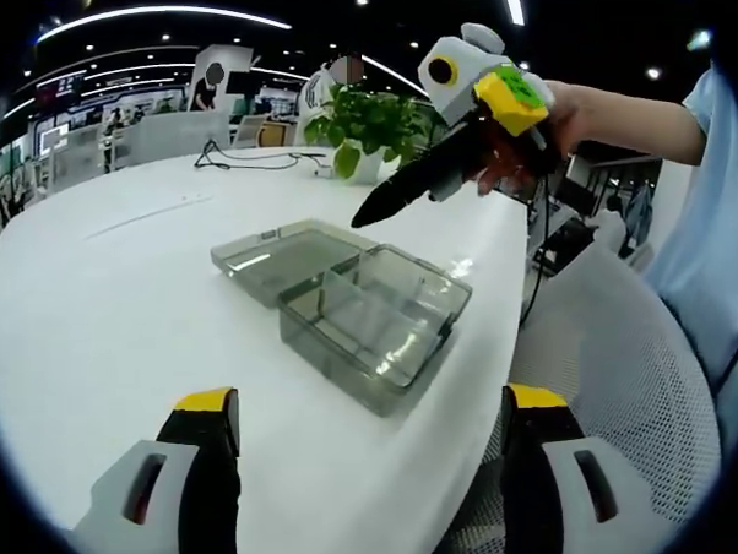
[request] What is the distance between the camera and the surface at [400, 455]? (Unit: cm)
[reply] 14.4
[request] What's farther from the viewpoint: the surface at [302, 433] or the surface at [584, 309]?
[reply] surface at [584, 309]
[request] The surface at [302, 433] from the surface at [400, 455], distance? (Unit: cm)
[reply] 6.7
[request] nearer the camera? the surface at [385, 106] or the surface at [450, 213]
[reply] surface at [385, 106]
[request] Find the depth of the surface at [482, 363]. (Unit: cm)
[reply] 23.3
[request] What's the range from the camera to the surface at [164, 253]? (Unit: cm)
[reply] 25.9
